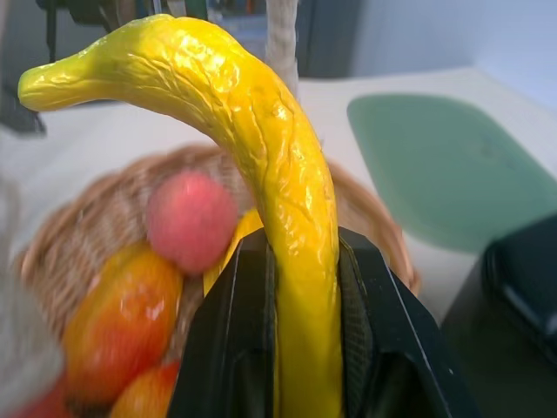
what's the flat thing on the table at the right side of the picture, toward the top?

it's a flat, pale green piece with rounded corners, maybe a mat or a board.

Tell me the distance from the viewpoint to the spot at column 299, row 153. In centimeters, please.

Approx. 8.1 centimeters.

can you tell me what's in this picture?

a black gripper is holding a shiny yellow banana over a white table, with a wicker basket of fruit and a flat green piece blurred behind it.

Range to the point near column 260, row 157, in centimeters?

Approx. 8.2 centimeters.

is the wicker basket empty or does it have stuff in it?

it has stuff in it, with several red, orange and yellow fruits inside.

